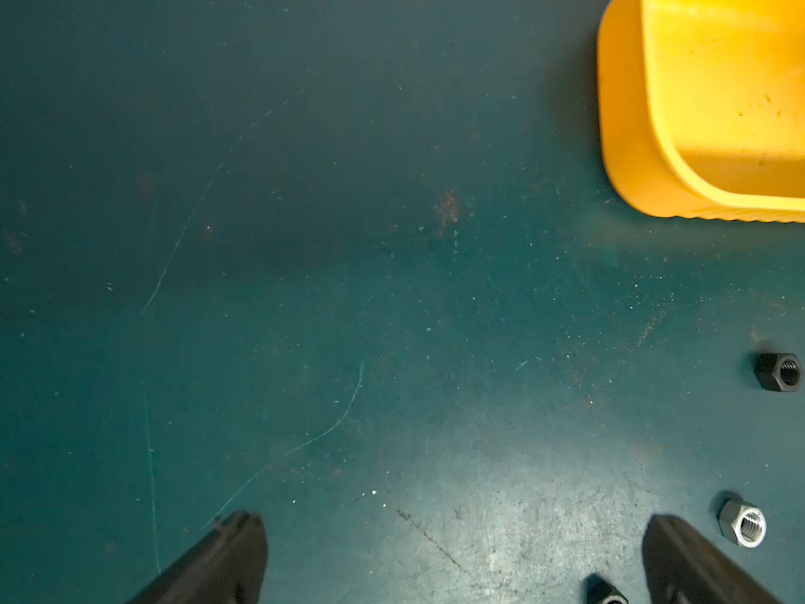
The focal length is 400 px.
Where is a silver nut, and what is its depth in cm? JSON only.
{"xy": [739, 520], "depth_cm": 25.3}
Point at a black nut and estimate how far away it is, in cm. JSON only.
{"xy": [780, 367], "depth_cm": 26.6}
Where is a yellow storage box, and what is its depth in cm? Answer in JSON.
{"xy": [775, 71], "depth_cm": 29.4}
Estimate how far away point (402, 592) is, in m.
0.222
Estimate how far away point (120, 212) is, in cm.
20.7
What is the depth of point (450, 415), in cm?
23.3
